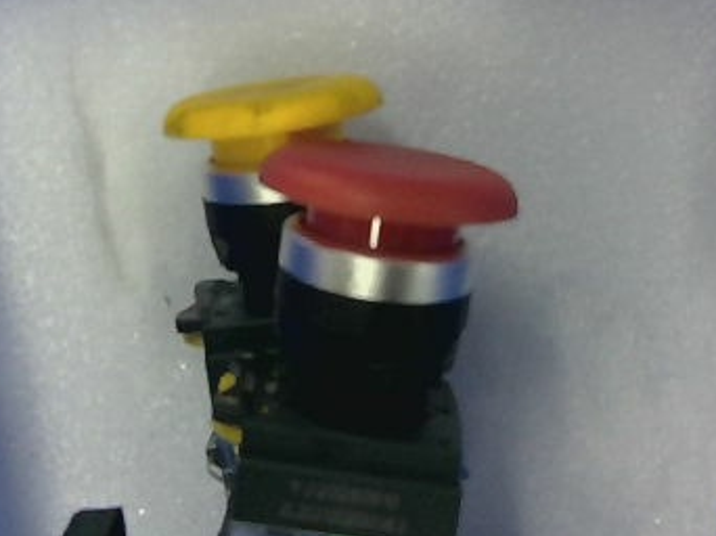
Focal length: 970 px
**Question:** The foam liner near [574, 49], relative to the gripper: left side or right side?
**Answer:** The answer is right.

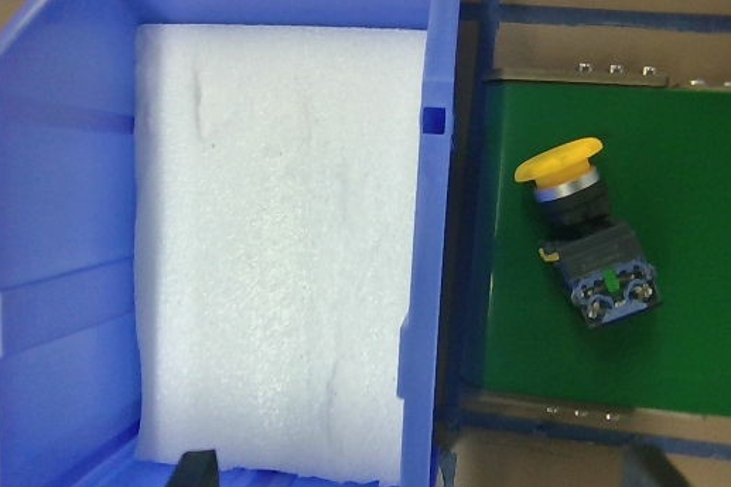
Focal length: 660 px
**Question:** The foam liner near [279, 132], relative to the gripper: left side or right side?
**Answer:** The answer is left.

